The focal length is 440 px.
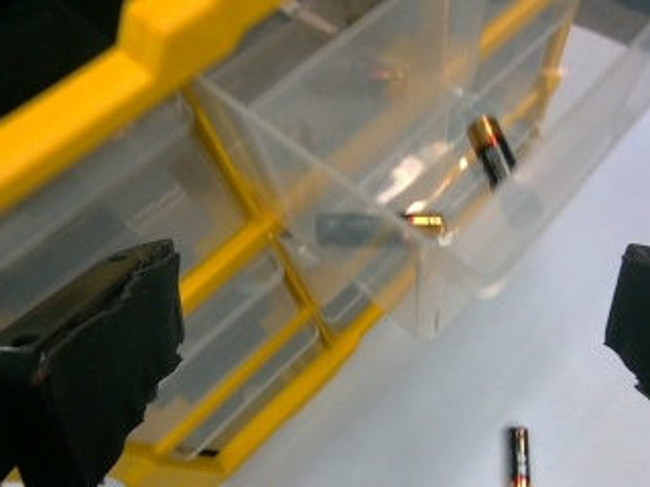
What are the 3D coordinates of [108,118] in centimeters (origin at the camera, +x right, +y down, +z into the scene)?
(-5.5, -3.2, 11.5)

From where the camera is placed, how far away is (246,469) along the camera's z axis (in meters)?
0.349

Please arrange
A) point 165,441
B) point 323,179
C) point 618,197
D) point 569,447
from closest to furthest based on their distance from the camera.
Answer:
point 323,179
point 165,441
point 569,447
point 618,197

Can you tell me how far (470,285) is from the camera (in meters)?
0.095

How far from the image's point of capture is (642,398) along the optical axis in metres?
0.320

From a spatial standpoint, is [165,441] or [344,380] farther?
[344,380]

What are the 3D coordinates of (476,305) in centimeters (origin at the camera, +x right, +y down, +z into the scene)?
(13.3, 5.4, 37.9)

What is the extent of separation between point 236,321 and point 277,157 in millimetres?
128

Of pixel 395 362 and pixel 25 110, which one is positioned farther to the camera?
pixel 395 362

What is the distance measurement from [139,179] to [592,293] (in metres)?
0.369

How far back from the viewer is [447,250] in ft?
0.305

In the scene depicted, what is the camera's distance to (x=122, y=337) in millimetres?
73

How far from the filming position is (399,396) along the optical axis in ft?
1.163

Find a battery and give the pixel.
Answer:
(492,149)

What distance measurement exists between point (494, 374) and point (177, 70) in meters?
0.327

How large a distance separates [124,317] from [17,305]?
0.319 feet

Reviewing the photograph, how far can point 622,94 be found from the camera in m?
0.106

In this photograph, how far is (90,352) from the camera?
0.216ft
